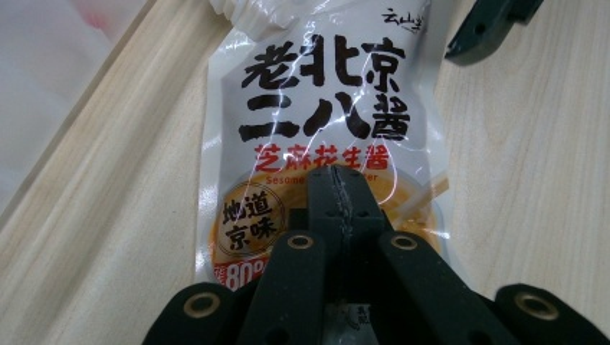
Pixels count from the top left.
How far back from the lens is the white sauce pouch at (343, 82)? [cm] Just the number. 10.0
